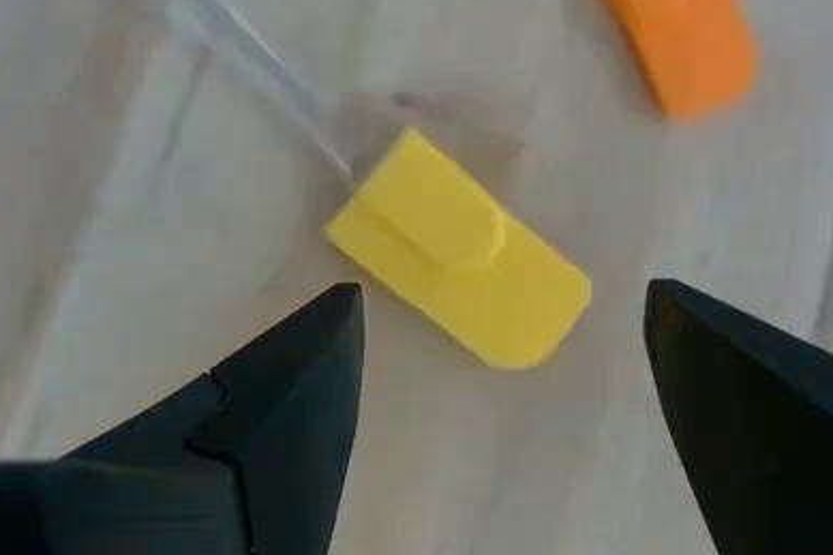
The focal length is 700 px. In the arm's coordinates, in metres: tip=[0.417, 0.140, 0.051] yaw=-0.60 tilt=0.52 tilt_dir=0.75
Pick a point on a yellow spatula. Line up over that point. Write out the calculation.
Yellow spatula: at (461, 279)
Where the gripper would land: (472, 311)
Offset right in the picture ≈ -0.002 m
Offset up in the picture ≈ 0.007 m
Picture right, in the arm's axes = (cos(yaw), sin(yaw)) = (cos(-0.60), sin(-0.60)) = (0.825, -0.565)
Picture up, in the arm's axes = (-sin(yaw), cos(yaw)) = (0.565, 0.825)
Move = offset right × picture right + offset up × picture up = -0.002 × (0.825, -0.565) + 0.007 × (0.565, 0.825) = (0.002, 0.007) m
Goal = tip + move = (0.417, 0.140) + (0.002, 0.007) = (0.419, 0.147) m
Distance to move = √(0.002² + 0.007²) = 0.007 m
Lined up before the move (within 0.02 m)? 0.007 < 0.02, so yes
